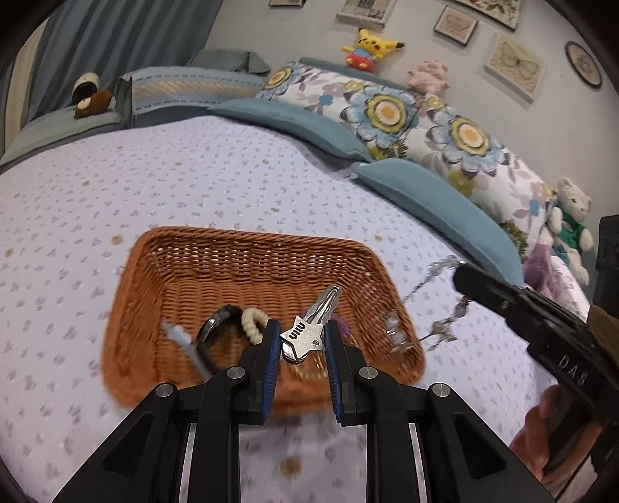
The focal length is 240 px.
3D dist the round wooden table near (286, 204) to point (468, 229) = Not in frame
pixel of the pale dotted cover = (232, 174)
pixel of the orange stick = No orange stick in view
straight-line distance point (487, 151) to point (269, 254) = 83.9 cm
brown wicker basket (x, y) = (248, 252)
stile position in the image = Not in this picture
